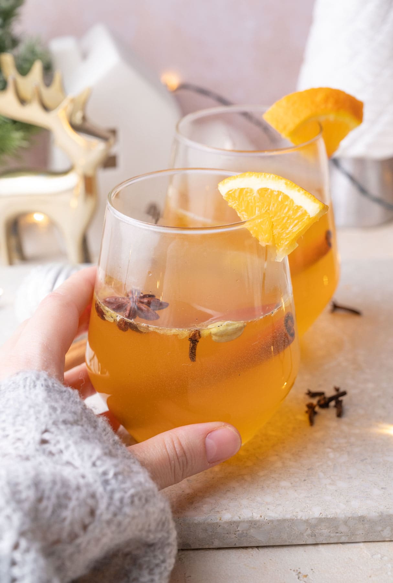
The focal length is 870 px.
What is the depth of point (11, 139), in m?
0.652
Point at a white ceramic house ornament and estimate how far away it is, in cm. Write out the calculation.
Location: (118, 110)
Opposite edges: (97, 24), (97, 253)
Span in the image = 253 - 24 = 229 px
Real span ≈ 18.3 cm
Depth = focal length × real span / span in the image = 870 × 18.3 / 229 = 69.5 cm
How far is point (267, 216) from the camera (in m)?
0.367
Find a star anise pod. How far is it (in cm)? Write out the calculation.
Location: (136, 305)
Opposite edges: (103, 302), (167, 307)
Span in the image = √((167 - 103)² + (307 - 302)²) = 64 px
Real span ≈ 2.7 cm
Depth = focal length × real span / span in the image = 870 × 2.7 / 64 = 36.7 cm
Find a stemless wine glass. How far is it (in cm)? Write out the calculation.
Location: (188, 313)
Opposite edges: (156, 173), (244, 441)
Span in the image = √((244 - 156)² + (441 - 173)²) = 282 px
Real span ≈ 12.1 cm
Depth = focal length × real span / span in the image = 870 × 12.1 / 282 = 37.3 cm
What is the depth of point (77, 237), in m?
0.654
